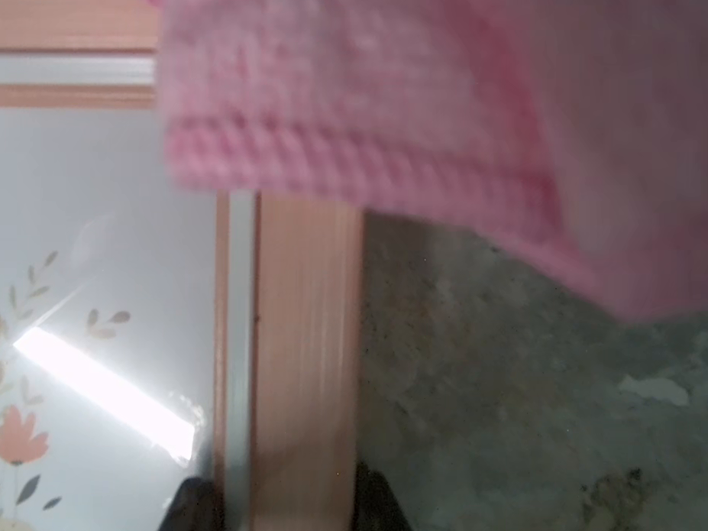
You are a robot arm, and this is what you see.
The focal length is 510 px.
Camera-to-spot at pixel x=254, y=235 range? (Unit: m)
That's 0.08 m.
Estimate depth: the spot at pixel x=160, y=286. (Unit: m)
Roughly 0.09 m from the viewpoint.
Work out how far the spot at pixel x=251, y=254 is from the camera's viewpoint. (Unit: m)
Roughly 0.08 m from the viewpoint.
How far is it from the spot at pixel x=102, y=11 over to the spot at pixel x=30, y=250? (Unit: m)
That's roughly 0.05 m.
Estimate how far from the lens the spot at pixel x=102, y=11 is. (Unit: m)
Depth: 0.07 m.
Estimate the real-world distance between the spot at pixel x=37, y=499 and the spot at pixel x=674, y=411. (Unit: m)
0.12 m
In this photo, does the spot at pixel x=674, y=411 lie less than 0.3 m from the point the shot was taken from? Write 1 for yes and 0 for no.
1
